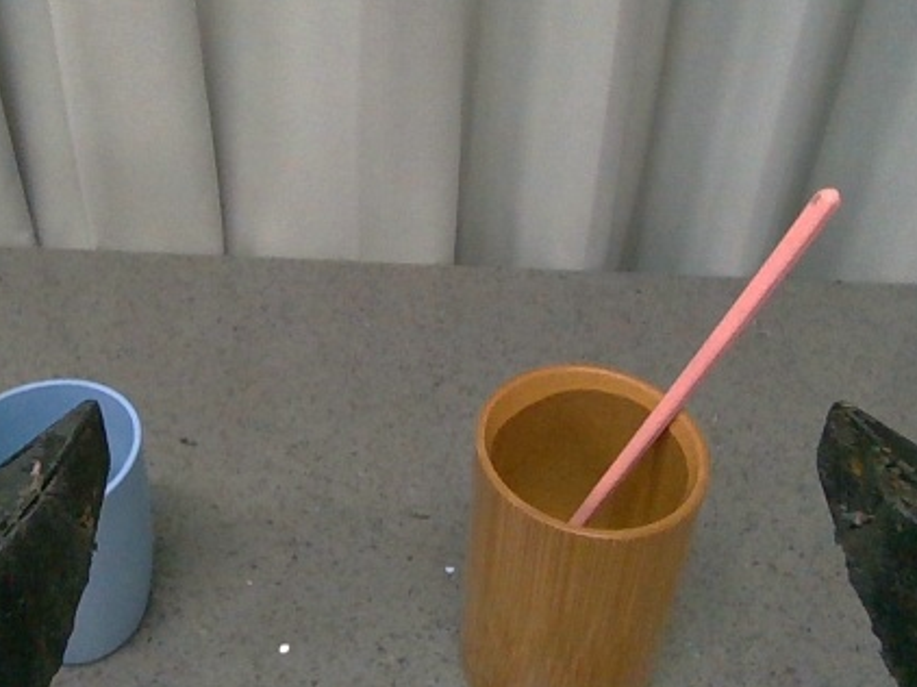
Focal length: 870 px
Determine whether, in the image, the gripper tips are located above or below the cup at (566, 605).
Above
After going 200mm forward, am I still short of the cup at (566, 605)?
No
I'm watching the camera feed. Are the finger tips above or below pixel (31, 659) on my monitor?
Above
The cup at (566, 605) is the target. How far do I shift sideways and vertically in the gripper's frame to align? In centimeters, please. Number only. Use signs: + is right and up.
(+5.7, -19.1)
